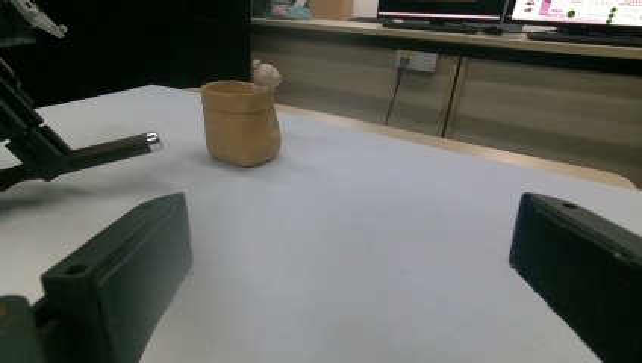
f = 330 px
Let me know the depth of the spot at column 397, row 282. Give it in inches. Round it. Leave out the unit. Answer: 9
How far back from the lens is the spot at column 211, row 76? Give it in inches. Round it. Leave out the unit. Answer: 53
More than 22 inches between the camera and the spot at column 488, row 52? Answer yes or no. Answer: yes
